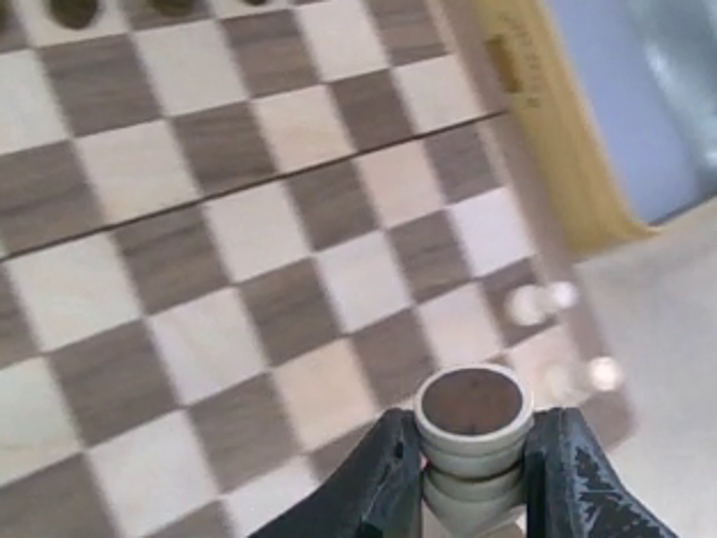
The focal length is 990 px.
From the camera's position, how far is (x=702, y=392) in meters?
0.460

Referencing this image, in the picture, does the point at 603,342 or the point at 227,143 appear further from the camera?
the point at 603,342

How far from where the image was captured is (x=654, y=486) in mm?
432

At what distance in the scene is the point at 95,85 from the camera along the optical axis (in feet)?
1.061

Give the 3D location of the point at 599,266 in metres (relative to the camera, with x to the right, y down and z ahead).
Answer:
(0.112, -0.001, 0.445)

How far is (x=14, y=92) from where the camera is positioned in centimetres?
31.1

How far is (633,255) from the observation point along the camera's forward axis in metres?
0.458

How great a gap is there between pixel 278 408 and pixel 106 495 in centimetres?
5.8

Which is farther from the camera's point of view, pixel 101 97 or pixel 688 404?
pixel 688 404

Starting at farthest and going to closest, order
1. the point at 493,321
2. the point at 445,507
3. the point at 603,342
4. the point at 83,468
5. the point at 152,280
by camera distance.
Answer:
the point at 603,342
the point at 493,321
the point at 152,280
the point at 83,468
the point at 445,507

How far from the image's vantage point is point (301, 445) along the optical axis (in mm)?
329

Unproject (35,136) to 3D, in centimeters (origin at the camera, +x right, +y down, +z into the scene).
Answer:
(-9.3, -3.9, 31.1)

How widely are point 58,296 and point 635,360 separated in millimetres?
257

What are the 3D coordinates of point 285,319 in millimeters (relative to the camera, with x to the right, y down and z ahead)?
(-22, 17, 336)

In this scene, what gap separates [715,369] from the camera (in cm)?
46.9

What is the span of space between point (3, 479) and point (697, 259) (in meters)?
0.334

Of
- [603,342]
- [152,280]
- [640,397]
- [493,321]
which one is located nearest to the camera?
[152,280]

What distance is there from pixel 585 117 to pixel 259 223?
0.136 m

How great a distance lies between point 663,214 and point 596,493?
1.274 ft

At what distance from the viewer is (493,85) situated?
402 millimetres

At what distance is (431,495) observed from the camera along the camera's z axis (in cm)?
10.5

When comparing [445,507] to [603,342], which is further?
[603,342]
